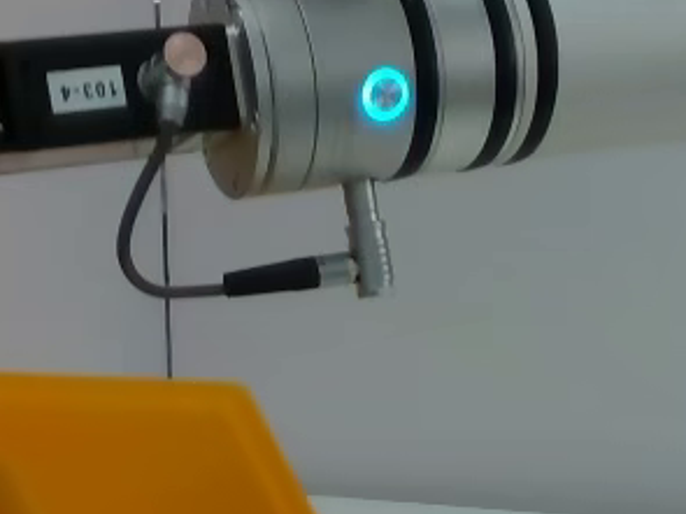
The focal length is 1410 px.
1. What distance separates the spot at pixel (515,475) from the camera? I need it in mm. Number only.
812
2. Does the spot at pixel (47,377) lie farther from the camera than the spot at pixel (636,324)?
No.
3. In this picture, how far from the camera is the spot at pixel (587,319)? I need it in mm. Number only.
794
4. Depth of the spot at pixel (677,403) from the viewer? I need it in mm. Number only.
781
